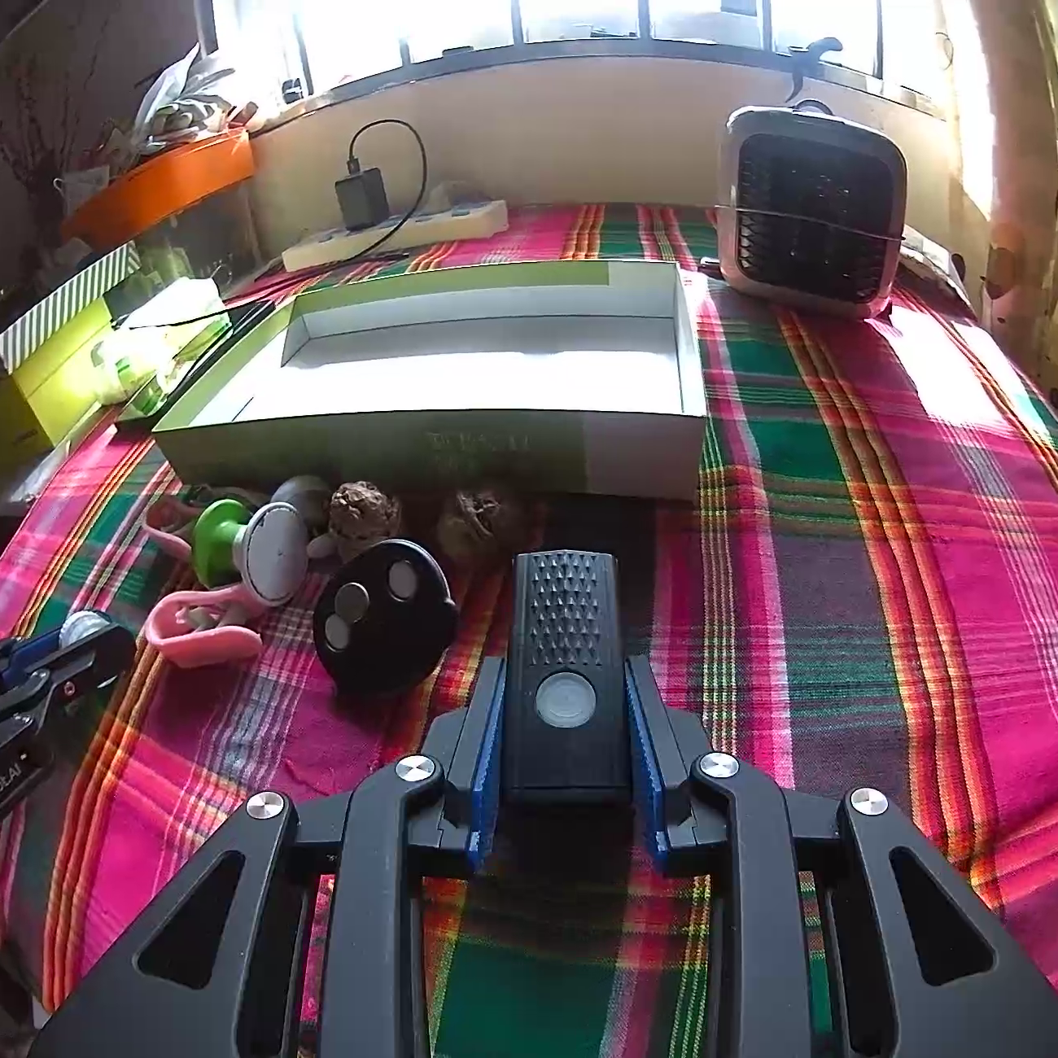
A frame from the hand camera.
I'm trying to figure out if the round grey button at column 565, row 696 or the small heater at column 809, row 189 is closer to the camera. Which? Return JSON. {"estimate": "round grey button"}
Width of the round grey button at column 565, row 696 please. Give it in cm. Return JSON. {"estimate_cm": 1.3}
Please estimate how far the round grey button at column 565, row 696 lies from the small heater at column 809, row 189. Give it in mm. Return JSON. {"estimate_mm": 294}
